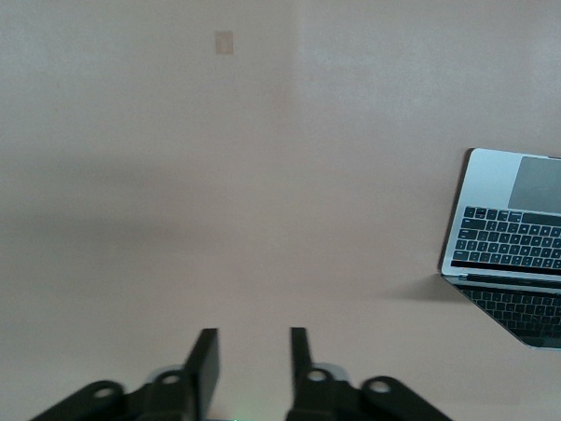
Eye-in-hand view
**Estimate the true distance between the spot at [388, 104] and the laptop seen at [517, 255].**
33.9cm

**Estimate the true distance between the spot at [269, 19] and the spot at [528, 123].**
41.4cm

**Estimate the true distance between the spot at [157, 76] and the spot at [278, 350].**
47.6cm

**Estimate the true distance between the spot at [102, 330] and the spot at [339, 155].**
47.9cm

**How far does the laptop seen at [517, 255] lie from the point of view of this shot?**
60.0cm

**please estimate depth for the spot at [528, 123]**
54.5cm

